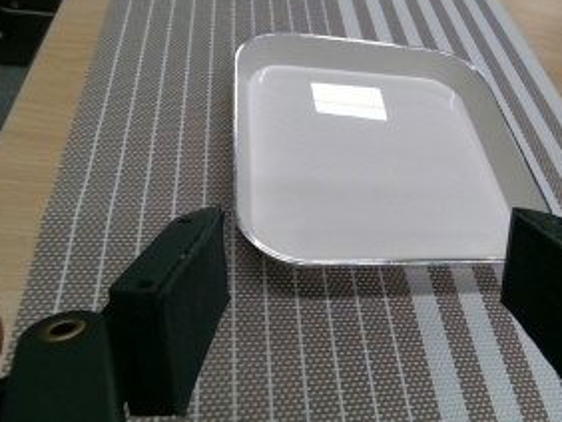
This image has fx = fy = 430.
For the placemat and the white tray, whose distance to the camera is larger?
The white tray is the more distant one.
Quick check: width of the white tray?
Approximately 0.152 metres.
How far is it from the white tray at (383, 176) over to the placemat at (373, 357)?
I'd say 0.095 metres.
